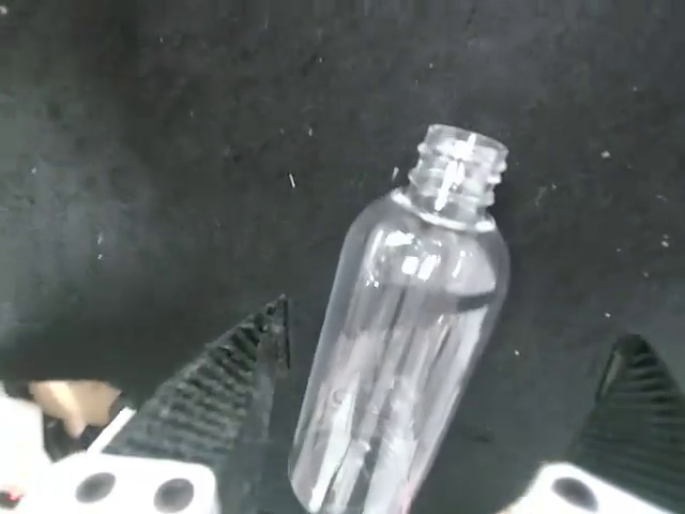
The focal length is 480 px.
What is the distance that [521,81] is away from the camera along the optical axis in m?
0.118

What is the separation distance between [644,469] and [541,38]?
0.092m

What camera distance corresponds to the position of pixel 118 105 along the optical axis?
0.131 meters

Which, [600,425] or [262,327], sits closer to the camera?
[600,425]

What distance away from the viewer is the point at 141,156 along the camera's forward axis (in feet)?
0.447

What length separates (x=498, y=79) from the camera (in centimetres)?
11.8

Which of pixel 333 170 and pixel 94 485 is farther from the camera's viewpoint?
pixel 333 170

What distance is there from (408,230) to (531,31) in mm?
55

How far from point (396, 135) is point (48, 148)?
3.85 inches

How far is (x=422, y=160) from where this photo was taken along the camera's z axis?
127 mm

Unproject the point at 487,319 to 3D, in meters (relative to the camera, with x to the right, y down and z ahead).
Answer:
(0.044, 0.020, 0.143)

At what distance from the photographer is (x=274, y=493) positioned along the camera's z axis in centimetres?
18.8

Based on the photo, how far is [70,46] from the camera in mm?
126

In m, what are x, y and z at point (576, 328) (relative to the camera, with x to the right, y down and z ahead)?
(0.071, 0.023, 0.144)

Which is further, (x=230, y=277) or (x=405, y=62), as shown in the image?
(x=230, y=277)

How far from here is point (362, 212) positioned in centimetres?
13.6

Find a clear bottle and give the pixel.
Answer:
(411,322)

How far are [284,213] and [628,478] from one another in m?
0.099
